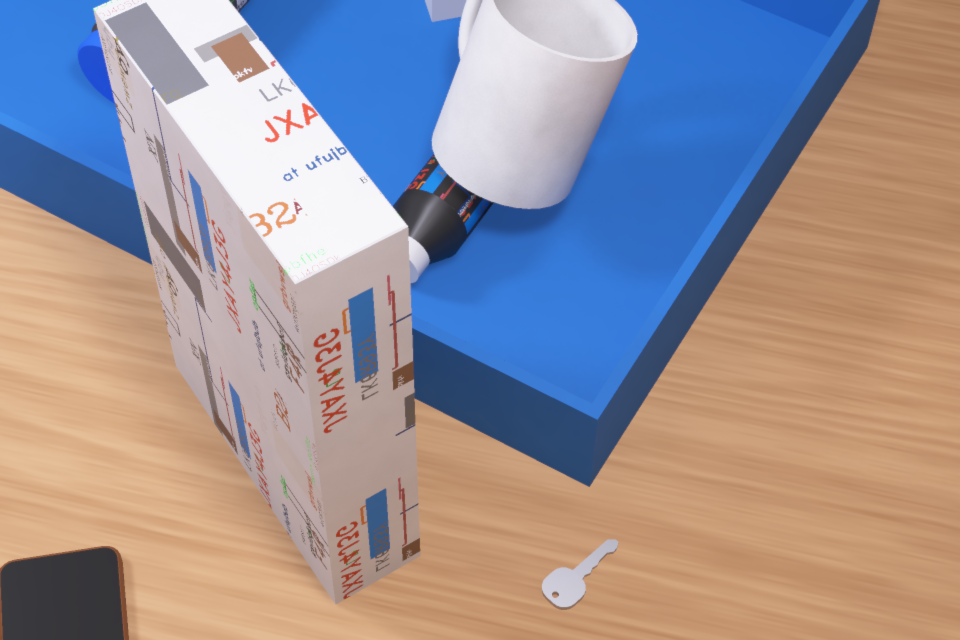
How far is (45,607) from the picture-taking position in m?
1.009

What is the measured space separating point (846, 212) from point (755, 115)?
0.310ft

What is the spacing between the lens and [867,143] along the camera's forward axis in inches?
47.75

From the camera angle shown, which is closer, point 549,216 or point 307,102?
point 307,102

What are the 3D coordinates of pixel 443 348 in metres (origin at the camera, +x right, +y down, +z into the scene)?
(-0.021, 0.016, 1.034)

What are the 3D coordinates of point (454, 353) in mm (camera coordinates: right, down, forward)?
(-14, 19, 1032)

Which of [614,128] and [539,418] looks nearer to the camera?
[539,418]

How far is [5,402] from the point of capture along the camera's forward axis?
109.3cm

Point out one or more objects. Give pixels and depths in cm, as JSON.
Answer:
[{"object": "key", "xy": [573, 579], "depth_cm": 102.7}]

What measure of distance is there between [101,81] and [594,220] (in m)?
0.333

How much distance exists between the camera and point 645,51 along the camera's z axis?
1253 mm

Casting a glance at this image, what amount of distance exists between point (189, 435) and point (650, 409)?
27.3cm

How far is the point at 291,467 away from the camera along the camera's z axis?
95.0cm

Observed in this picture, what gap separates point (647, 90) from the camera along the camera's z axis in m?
1.233

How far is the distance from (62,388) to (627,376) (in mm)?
340

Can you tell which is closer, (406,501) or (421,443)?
(406,501)

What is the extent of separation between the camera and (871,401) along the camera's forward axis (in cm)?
109.9

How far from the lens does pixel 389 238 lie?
0.784 meters
